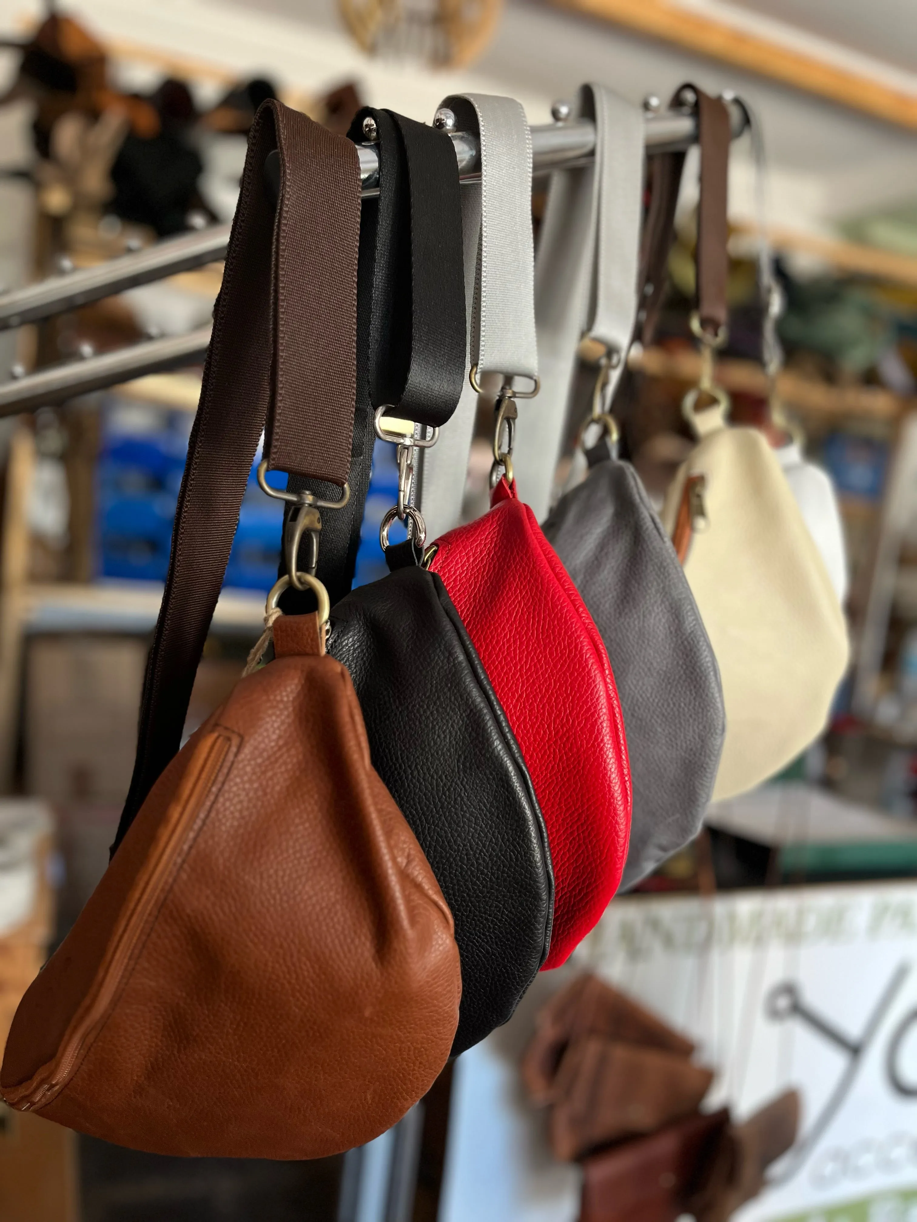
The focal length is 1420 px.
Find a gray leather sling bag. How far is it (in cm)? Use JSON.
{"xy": [618, 500], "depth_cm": 86.2}
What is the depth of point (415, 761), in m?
0.70
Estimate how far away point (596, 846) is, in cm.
73.7
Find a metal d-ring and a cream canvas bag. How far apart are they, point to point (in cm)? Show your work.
Metal d-ring: pixel (298, 495), depth ≈ 68.4 cm
Cream canvas bag: pixel (746, 540), depth ≈ 94.8 cm
Offset across the image ≈ 26.9 cm
Depth offset = 94.8 − 68.4 = 26.4 cm
Total distance = √(offset across the image² + depth offset²) = √(26.9² + 26.4²) = 37.7 cm
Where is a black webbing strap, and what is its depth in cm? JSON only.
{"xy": [399, 317], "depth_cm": 75.3}
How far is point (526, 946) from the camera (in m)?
0.71
